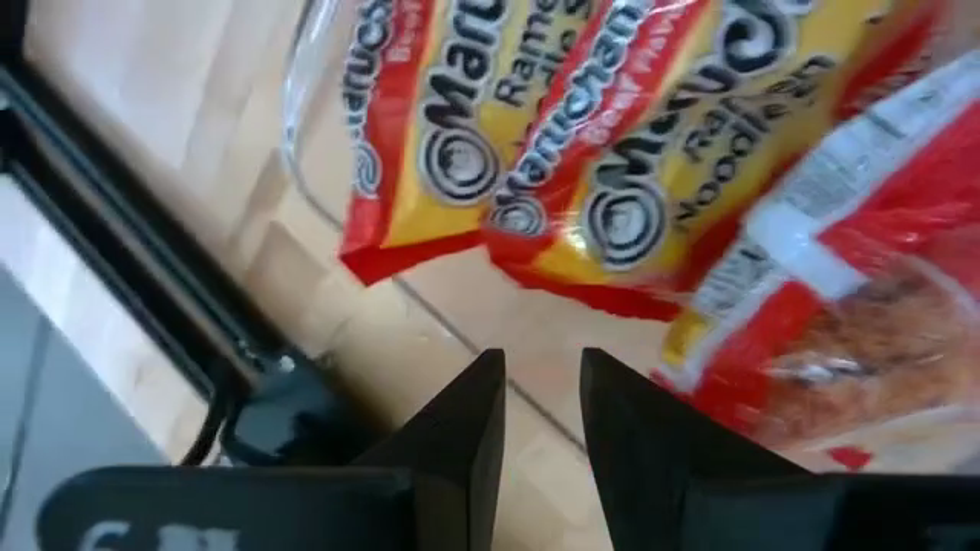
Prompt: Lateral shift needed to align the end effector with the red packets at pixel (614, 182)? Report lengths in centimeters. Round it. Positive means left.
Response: -2

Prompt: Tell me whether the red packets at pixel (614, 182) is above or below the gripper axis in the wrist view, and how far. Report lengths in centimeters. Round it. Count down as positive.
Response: -4

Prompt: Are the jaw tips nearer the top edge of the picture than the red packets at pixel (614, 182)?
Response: no

